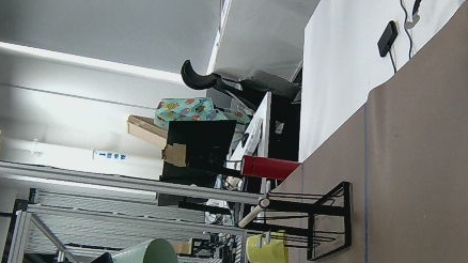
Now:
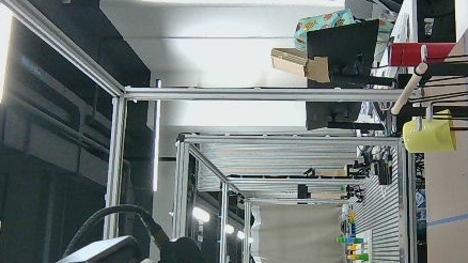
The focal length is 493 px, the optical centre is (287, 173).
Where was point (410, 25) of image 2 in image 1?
[263, 128]
